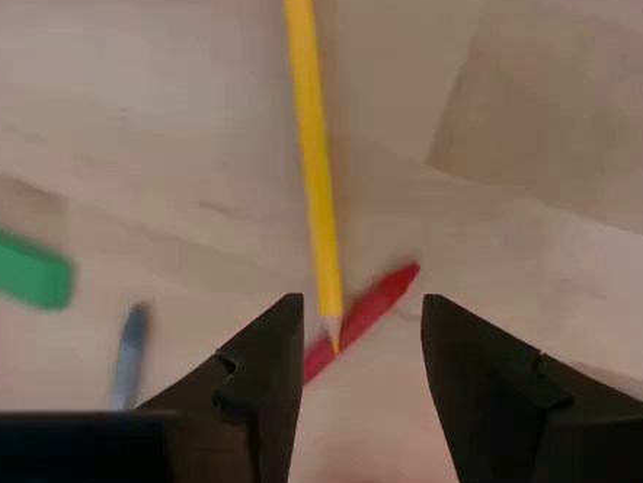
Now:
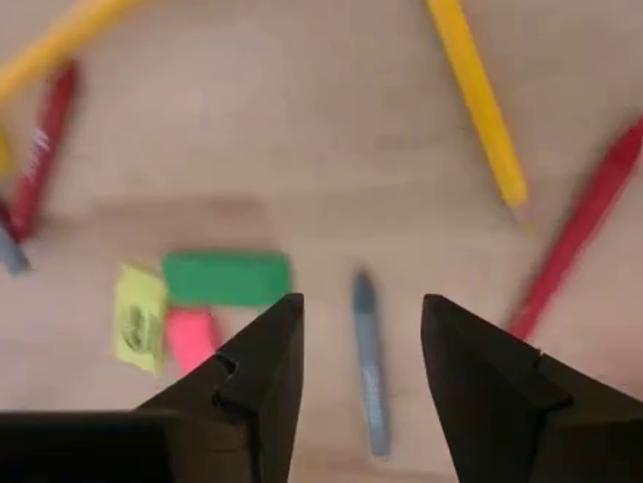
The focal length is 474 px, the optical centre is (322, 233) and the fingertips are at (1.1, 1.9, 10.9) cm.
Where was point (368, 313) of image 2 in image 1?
[134, 346]
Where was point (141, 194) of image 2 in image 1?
out of view
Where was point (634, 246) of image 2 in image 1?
[380, 363]
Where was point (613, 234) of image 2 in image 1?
[362, 349]
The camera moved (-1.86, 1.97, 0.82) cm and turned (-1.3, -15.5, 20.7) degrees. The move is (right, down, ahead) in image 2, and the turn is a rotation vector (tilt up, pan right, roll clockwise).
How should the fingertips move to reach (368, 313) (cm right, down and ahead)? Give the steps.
Same point in image 1: (134, 346)
Lens distortion: small
Corrected for the turn = (134, 346) rotated by (1.3, 15.5, -20.7) degrees = (315, 362)
Disparity in x = 315 − 368 = -53 px
Pixels from centre = 315 − 322 = -7 px
Depth = (focal length × move right − pixels from centre × move ahead) / disparity = (474 × (-1.86) − (-7) × 0.82) / (-53) = (-881.64 − (-5.74)) / (-53) = -875.9 / (-53) = 16.5 cm
Right of the camera = (x − centre x) × depth / focal length = (368 − 322) × 16.5 / 474 = 1.6 cm
Down from the camera = (y − centre y) × depth / focal length = (313 − 233) × 16.5 / 474 = 2.8 cm
Offset = (right, down, depth) − fingertips = (1.6, 2.8, 16.5) − (1.1, 1.9, 10.9) = (0.5, 0.9, 5.6) cm
If I closed now, would that point be between the fingertips? no
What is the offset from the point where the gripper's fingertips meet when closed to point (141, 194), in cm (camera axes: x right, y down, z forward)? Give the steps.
Same point in image 1: out of view, so can't triangulate
Depth ≈ 17.3 cm
Right of the camera = (x − centre x) × depth / focal length = (141 − 322) × 17.3 / 474 = -6.6 cm
Down from the camera = (y − centre y) × depth / focal length = (194 − 233) × 17.3 / 474 = -1.4 cm
Offset = (right, down, depth) − fingertips = (-6.6, -1.4, 17.3) − (1.1, 1.9, 10.9) = (-7.7, -3.3, 6.4) cm
If I closed now, would that point be between the fingertips? no
